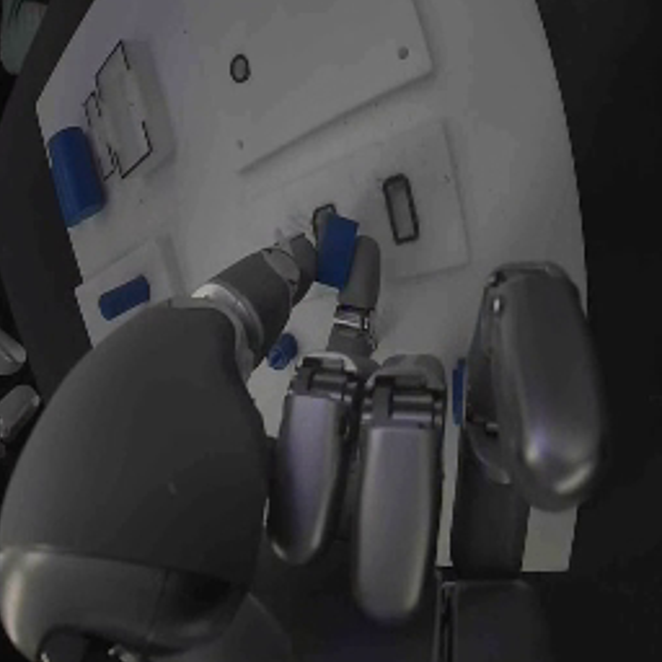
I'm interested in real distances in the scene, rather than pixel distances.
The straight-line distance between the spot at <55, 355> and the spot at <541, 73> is 54cm.
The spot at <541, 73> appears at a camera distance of 12cm.
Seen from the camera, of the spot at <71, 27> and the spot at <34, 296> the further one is the spot at <34, 296>.
